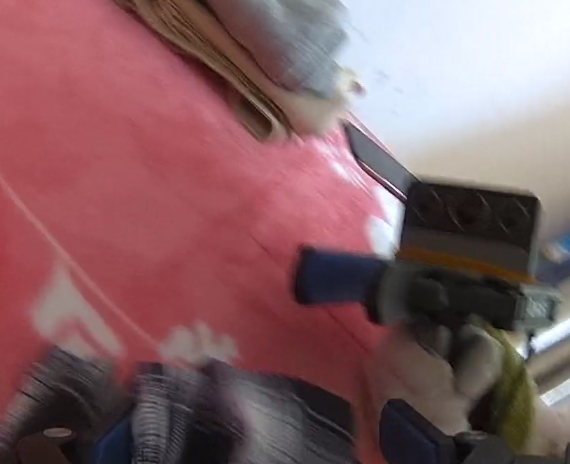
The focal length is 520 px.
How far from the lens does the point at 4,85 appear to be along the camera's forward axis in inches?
8.32

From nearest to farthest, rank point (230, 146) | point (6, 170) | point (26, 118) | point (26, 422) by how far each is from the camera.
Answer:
point (26, 422) < point (6, 170) < point (26, 118) < point (230, 146)

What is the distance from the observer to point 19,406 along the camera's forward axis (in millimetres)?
131

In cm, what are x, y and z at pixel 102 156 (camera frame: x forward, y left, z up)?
(23.7, 8.6, 3.7)

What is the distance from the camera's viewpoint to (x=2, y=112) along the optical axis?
0.658 ft

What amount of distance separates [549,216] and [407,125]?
53.3 centimetres

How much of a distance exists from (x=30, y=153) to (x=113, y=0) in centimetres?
21.1

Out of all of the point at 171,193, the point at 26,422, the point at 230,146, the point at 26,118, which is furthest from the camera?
the point at 230,146

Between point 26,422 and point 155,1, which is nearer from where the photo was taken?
point 26,422

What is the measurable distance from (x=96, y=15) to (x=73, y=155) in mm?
153

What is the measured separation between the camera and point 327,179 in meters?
0.445

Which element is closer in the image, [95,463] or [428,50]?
[95,463]

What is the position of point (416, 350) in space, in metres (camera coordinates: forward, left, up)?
(0.263, -0.069, -0.061)

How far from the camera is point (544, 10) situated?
47.00 inches

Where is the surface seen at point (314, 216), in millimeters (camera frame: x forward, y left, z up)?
(380, -21, 11)

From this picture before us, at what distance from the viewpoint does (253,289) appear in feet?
0.872

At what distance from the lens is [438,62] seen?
1.324m

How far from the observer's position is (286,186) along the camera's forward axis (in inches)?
14.72

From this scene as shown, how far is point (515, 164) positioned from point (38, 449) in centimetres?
154.8

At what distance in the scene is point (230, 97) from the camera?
398mm

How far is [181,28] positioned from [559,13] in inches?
49.02

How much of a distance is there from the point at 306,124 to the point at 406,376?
8.55 inches

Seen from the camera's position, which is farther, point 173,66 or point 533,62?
point 533,62
